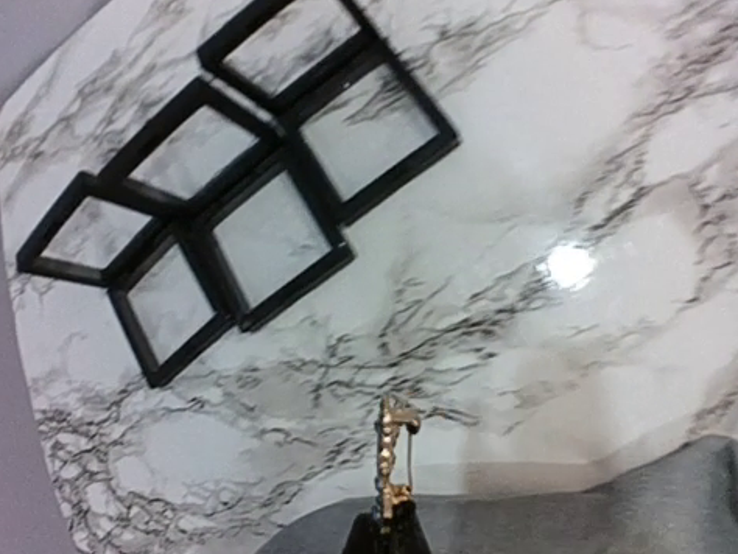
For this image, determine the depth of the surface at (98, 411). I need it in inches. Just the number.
11.9

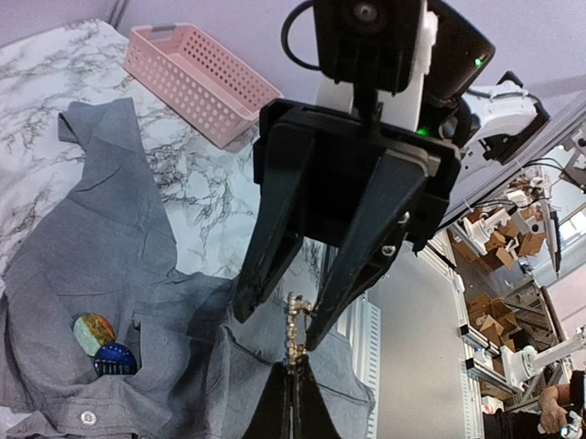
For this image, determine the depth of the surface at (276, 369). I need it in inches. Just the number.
3.1

